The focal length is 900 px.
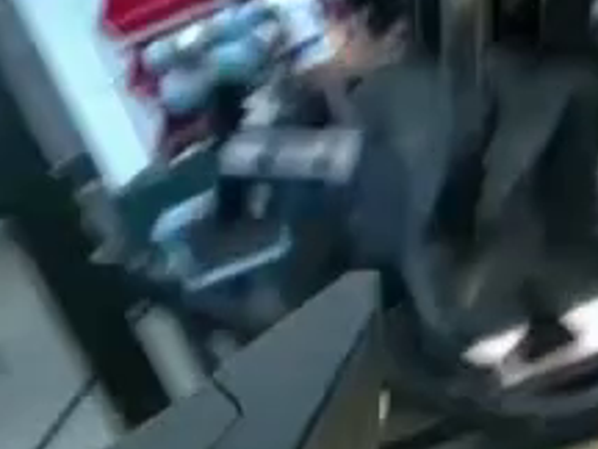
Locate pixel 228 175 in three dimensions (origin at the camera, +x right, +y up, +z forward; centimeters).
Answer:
(-2.3, 1.7, 31.4)

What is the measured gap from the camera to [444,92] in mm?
273

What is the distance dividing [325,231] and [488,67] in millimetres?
75

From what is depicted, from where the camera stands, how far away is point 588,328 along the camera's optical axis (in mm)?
701

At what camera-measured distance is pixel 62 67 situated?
4971 mm

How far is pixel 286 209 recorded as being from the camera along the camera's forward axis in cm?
30.7

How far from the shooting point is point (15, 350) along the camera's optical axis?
481.7 cm

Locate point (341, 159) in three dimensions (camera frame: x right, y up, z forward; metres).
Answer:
(0.015, 0.021, 0.288)

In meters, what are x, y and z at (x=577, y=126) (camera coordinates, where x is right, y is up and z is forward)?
(0.084, 0.029, 0.260)

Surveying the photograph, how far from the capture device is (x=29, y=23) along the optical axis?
195.23 inches

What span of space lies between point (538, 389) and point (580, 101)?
0.412 m

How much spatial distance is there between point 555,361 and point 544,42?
16.83 inches

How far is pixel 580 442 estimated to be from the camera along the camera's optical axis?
581mm

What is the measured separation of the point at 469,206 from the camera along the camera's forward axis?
24.2cm

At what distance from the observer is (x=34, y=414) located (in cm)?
385.5

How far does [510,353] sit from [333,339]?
2.188 feet
